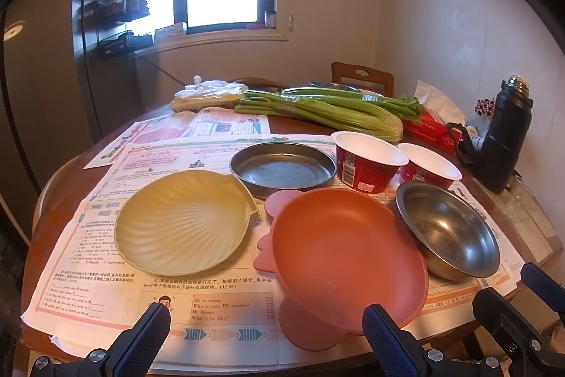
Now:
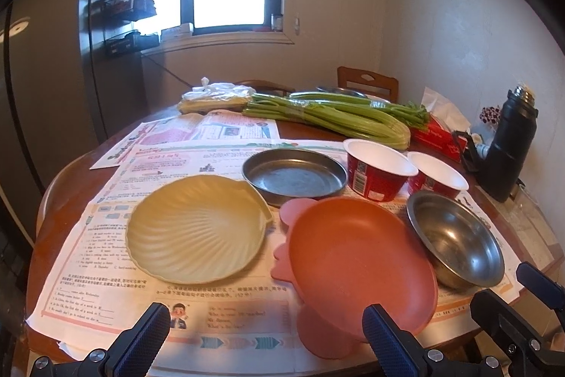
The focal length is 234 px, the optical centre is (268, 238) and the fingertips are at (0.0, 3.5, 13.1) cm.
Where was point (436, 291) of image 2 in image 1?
[426, 282]
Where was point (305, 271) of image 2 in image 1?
[290, 262]
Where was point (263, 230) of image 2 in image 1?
[248, 222]
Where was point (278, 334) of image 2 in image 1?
[262, 326]
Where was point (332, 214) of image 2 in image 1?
[319, 205]
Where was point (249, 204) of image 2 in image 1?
[235, 197]
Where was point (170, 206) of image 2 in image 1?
[159, 202]
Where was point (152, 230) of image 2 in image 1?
[141, 226]
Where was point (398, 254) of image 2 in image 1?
[388, 244]
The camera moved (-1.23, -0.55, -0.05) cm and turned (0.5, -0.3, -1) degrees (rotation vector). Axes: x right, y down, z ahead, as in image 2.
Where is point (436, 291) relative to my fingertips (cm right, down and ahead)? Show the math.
In image 1: (426, 282)
Lens distortion: too large to triangulate
Depth ≈ 15.5 cm
Right of the camera ≈ 14.1 cm
Down from the camera ≈ 4.4 cm
Offset = (right, down, depth) - fingertips = (14.1, 4.4, 15.5) - (0.0, 3.5, 13.1) = (14.1, 0.9, 2.4) cm
Would closing now pinch that exact spot? no
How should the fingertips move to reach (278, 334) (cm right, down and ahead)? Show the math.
In image 1: (262, 326)
Lens distortion: too large to triangulate
Depth ≈ 16.2 cm
Right of the camera ≈ 0.7 cm
Down from the camera ≈ 7.1 cm
Offset = (right, down, depth) - fingertips = (0.7, 7.1, 16.2) - (0.0, 3.5, 13.1) = (0.7, 3.6, 3.1) cm
Would closing now pinch that exact spot? no
